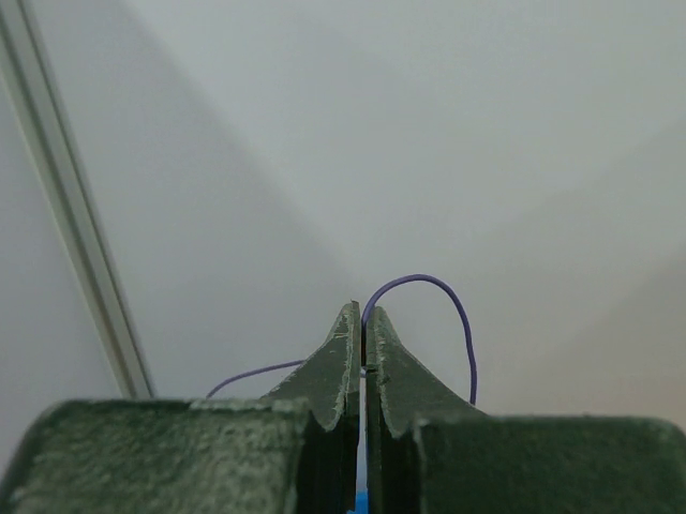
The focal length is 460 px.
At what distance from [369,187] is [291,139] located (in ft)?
0.339

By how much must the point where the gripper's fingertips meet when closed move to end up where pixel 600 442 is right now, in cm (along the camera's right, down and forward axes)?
(1.2, -0.5, -11.7)

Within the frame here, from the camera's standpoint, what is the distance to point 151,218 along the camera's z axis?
550 mm

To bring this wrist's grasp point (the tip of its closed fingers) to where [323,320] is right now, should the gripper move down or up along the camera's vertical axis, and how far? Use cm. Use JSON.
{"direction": "down", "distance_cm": 6.5}

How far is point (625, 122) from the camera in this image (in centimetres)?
51.4

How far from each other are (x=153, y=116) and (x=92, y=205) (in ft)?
0.421

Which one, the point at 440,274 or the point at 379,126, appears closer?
the point at 379,126

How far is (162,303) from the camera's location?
597 millimetres

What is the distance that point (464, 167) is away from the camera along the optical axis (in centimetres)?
53.2

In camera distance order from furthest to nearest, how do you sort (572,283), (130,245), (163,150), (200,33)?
1. (572,283)
2. (130,245)
3. (163,150)
4. (200,33)

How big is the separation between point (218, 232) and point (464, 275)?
1.020 ft

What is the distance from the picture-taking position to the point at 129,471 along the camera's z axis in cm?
3.2

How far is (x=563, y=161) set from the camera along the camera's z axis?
531mm

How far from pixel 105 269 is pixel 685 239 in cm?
73.2

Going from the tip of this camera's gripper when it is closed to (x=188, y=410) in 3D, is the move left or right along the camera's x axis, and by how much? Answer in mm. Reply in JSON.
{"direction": "left", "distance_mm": 18}

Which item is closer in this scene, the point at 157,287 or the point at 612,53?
the point at 612,53

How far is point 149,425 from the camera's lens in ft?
0.114

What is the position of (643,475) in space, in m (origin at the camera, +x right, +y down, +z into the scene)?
(0.021, 0.015, 0.030)

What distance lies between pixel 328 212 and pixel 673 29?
0.424m

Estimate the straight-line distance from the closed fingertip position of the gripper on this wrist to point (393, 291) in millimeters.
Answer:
455

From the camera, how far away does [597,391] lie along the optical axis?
0.687m

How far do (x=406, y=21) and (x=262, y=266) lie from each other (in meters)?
0.319

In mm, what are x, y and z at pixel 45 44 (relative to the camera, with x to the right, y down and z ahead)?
(-295, -212, 475)

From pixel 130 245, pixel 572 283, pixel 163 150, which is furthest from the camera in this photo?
pixel 572 283

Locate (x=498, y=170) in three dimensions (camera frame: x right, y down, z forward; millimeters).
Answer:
(183, -101, 535)

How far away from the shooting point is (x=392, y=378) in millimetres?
88

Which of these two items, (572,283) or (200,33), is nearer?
(200,33)
